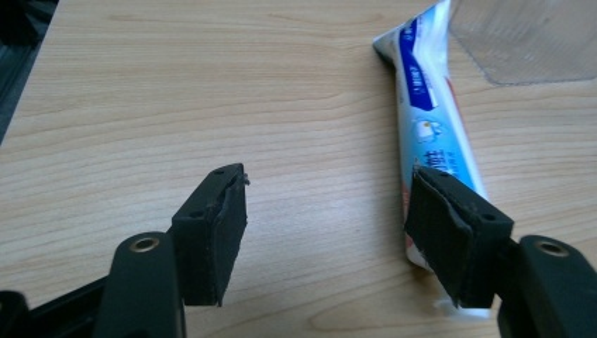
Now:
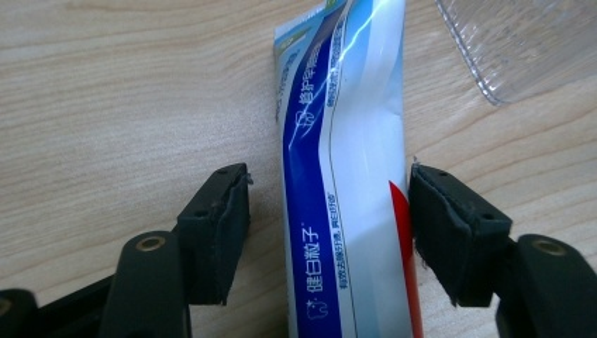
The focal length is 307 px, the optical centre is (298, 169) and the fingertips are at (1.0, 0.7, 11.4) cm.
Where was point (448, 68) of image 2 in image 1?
[466, 67]
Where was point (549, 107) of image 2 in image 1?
[526, 91]
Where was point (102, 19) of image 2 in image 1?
[285, 21]
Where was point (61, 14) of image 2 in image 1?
[266, 17]
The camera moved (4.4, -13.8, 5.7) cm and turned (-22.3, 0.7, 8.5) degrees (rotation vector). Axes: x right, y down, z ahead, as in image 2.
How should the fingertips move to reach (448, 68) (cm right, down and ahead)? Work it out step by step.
In image 1: (466, 67)
Lens distortion: small
Corrected for the turn = (466, 67) rotated by (22.3, -0.7, -8.5) degrees = (474, -127)
Disparity in y = -127 - 68 = -195 px
Pixels from centre = -127 - 169 = -296 px
Depth = (focal length * move down - pixels from centre * move ahead) / disparity = (307 * (-13.8) - (-296) * 5.7) / (-195) = (-4236.6 - (-1687.2)) / (-195) = -2549.4 / (-195) = 13.1 cm
Right of the camera = (x - centre x) * depth / focal length = (448 - 298) * 13.1 / 307 = 6.4 cm
Down from the camera = (y - centre y) * depth / focal length = (68 - 169) * 13.1 / 307 = -4.3 cm
Offset = (right, down, depth) - fingertips = (6.4, -4.3, 13.1) - (1.0, 0.7, 11.4) = (5.4, -5.0, 1.7) cm
If I closed now, would that point be between the fingertips? no
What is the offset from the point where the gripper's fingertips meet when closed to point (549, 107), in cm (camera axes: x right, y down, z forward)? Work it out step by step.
In image 1: (526, 91)
Lens distortion: small
Corrected for the turn = (526, 91) rotated by (22.3, -0.7, -8.5) degrees = (545, -101)
Disparity in y = -101 - 107 = -208 px
Pixels from centre = -101 - 169 = -270 px
Depth = (focal length * move down - pixels from centre * move ahead) / disparity = (307 * (-13.8) - (-270) * 5.7) / (-208) = (-4236.6 - (-1539)) / (-208) = -2697.6 / (-208) = 13.0 cm
Right of the camera ~ 10.8 cm
Down from the camera ~ -2.6 cm
Offset = (right, down, depth) - fingertips = (10.8, -2.6, 13.0) - (1.0, 0.7, 11.4) = (9.8, -3.3, 1.6) cm
If I closed now, would that point be between the fingertips? no
